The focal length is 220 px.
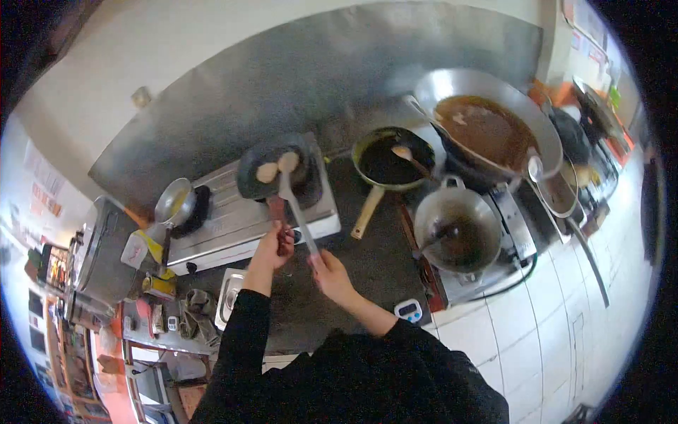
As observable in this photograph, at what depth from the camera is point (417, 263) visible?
0.54 m

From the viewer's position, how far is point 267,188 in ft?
2.03

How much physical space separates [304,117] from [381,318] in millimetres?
692

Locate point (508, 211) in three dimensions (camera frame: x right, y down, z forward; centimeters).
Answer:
(56.7, 0.2, 49.9)

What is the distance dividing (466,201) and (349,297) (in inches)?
17.80

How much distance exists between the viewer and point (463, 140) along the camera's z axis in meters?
0.53

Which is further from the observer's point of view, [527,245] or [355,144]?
[355,144]

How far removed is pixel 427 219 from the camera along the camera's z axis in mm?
552

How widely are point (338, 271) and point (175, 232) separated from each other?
2.199ft

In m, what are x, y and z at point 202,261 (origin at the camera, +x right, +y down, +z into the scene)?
(-0.440, 0.179, 0.668)

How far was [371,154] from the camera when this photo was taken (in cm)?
72.5

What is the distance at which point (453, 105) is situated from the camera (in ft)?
1.86

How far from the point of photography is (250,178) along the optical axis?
62.8 centimetres

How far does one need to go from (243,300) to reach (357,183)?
0.47 metres

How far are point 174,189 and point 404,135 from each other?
90.8 centimetres

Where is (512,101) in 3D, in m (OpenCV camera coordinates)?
(0.819, -0.482, 0.593)

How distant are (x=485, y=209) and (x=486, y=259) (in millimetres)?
150

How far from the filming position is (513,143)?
21.56 inches

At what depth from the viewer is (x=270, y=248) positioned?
1.462ft
